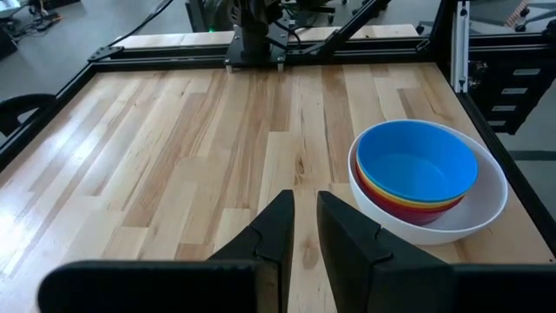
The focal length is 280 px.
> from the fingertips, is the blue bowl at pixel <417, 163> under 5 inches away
No.
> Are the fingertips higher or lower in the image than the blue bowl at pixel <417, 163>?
In the image, the fingertips appear lower than the blue bowl at pixel <417, 163>.
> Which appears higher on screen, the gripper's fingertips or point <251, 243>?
The gripper's fingertips are higher in the image.
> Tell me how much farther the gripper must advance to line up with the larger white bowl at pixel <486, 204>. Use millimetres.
158 millimetres ahead.
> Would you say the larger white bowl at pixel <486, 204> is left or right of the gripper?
I'd say right.
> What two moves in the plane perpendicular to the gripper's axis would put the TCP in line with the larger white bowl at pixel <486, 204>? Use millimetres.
It's 202 millimetres to the right and 86 millimetres down in the gripper's frame.
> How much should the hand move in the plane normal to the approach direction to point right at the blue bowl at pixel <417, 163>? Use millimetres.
To line the gripper up with the blue bowl at pixel <417, 163> in its own frame, it should move 160 millimetres to the right and 68 millimetres down.
